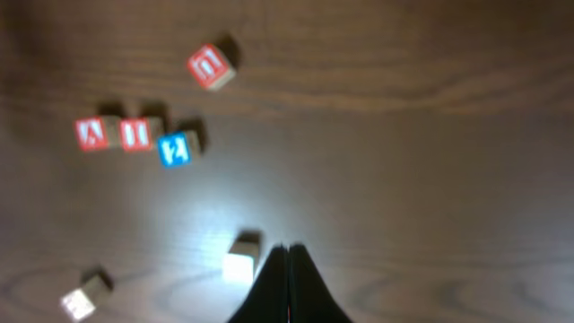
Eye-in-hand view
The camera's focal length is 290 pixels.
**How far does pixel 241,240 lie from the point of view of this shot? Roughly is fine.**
about 33cm

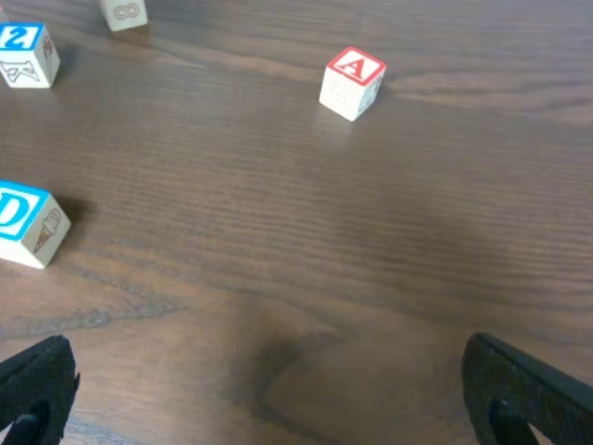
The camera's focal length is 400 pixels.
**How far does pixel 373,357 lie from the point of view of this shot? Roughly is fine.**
about 20cm

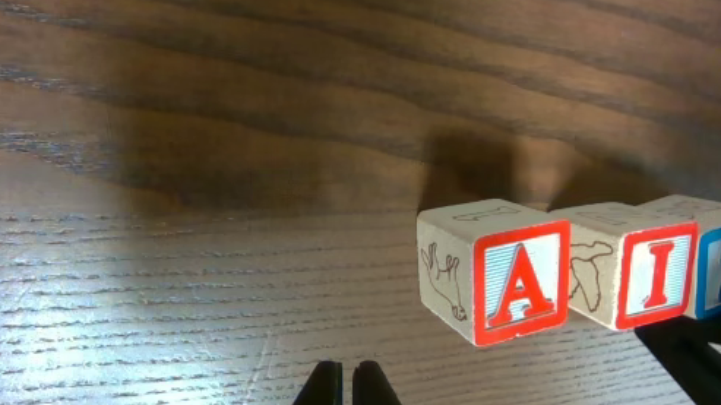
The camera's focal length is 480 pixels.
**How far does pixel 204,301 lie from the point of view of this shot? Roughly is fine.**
about 12cm

